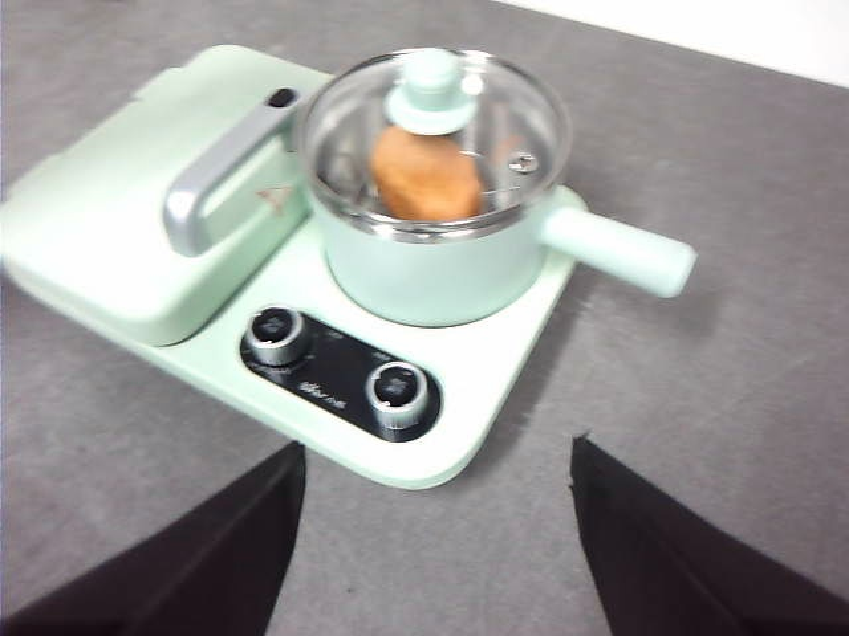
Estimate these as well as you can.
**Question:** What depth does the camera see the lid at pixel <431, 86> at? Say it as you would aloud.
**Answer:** twelve inches

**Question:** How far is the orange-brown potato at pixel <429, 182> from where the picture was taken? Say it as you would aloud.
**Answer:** thirteen inches

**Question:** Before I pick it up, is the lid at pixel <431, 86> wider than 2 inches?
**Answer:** yes

